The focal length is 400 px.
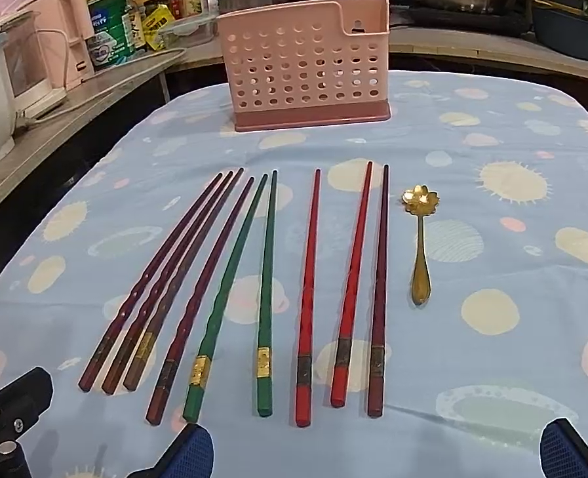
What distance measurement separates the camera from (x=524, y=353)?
0.19 metres

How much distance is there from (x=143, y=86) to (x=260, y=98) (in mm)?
416

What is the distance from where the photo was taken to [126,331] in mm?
257

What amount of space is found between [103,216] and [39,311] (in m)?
0.12

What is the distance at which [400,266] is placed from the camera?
0.26 meters

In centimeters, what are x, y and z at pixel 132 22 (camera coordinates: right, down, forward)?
(-47.3, -61.0, 95.3)

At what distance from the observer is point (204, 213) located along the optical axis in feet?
1.14

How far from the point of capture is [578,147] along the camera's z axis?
0.36 m

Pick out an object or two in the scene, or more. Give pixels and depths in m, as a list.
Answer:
- gold spoon (420, 242): 0.273 m

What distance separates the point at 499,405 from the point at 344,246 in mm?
151

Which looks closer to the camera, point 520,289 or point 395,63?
point 520,289

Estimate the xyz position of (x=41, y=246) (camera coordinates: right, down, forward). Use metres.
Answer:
(-0.274, -0.006, 0.377)

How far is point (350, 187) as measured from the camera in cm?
34.1

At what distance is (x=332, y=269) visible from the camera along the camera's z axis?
0.27 metres

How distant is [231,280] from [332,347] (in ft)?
0.30

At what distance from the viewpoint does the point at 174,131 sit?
1.747 ft

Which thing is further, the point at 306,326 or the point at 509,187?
the point at 509,187
